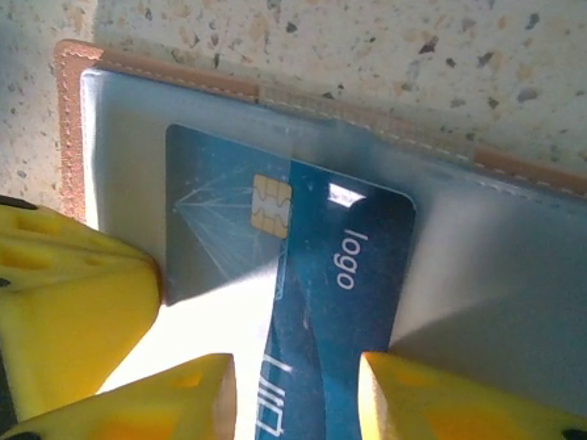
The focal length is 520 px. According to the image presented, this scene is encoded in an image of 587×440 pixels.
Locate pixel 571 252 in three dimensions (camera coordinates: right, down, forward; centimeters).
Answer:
(4.0, 0.5, 7.4)

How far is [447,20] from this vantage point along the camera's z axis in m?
0.079

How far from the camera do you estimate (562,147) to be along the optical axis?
0.250ft

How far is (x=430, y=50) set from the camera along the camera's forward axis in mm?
82

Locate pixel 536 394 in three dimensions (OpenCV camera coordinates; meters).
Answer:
(0.038, 0.027, 0.083)

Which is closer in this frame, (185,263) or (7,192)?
(185,263)

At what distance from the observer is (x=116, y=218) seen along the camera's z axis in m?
0.129

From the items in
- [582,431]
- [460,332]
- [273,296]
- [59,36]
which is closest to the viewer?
[582,431]

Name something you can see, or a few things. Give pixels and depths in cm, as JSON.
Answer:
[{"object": "blue credit card", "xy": [347, 276], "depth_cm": 9.5}]

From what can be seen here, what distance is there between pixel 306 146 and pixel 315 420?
0.057 m

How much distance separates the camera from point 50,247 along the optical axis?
0.106 metres

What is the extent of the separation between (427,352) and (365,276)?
0.017 meters

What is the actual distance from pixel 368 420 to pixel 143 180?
7.1 centimetres

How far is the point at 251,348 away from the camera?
4.46 inches

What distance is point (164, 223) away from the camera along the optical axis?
4.67 inches

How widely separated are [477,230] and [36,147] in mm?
128

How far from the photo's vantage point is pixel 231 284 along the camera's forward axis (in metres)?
0.111

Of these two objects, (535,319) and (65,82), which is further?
(65,82)
